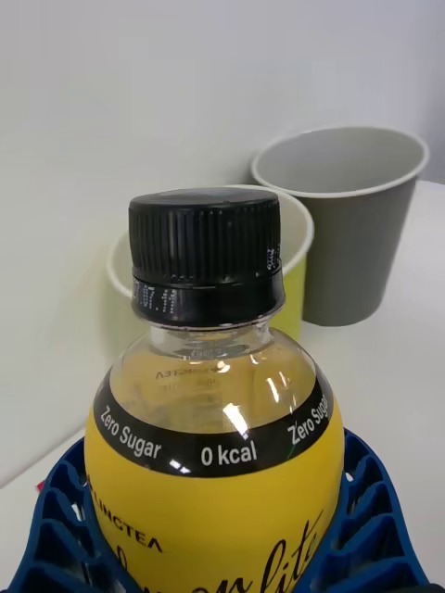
From where this photo was taken, how far away is the spot at (297,31), in cm?
45.1

Is the spot at (261,103) in excess of 20 centimetres from the lens? Answer yes or no.
yes

What's the camera depth reading for the spot at (203,104), in cm?
41.1

